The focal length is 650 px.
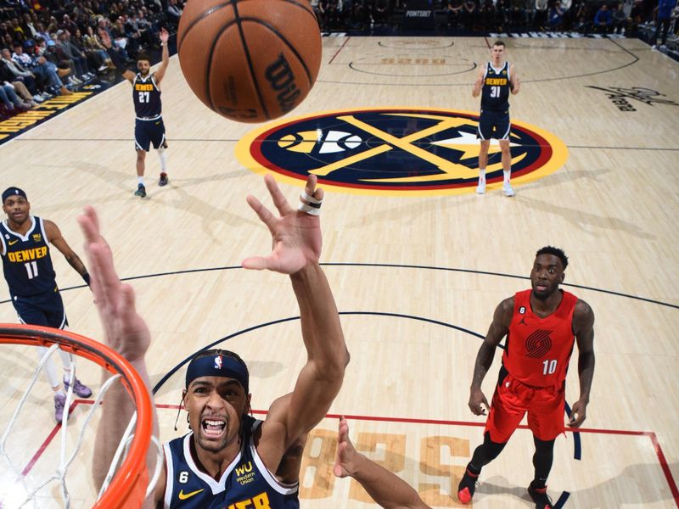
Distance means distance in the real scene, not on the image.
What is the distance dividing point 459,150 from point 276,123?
3.32 m

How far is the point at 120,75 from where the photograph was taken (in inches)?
629

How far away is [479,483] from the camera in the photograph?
13.0 ft

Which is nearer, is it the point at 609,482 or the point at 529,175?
the point at 609,482

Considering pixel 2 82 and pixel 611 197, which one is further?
pixel 2 82

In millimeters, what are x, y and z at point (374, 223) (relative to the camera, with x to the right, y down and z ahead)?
(406, -357, 7469)

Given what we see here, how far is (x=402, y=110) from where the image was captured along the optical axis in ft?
38.9

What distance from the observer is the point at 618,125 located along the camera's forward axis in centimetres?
1083

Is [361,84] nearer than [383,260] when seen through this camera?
No

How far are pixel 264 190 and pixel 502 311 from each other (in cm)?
544

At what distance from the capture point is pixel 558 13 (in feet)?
68.2

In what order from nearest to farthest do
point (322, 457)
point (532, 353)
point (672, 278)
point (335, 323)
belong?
point (335, 323), point (532, 353), point (322, 457), point (672, 278)

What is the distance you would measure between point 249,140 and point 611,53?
11281 mm

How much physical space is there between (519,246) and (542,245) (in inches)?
9.7

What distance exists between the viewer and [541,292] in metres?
3.41

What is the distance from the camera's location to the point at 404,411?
4551mm

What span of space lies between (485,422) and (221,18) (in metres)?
3.07

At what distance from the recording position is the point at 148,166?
936 centimetres

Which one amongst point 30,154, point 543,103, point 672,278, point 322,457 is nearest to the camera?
point 322,457

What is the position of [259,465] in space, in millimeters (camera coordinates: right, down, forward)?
(-288, 757, 2326)

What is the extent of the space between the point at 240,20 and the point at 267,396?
270 cm

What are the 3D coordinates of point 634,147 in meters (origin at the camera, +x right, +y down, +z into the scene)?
(4.47, -1.63, 9.82)

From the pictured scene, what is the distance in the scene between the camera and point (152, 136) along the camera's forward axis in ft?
27.0
